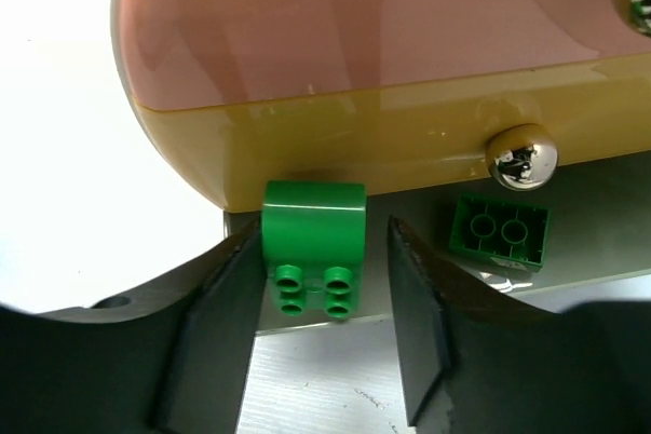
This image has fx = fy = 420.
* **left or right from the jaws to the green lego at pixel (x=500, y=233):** right
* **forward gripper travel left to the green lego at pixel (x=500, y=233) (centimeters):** 1.3
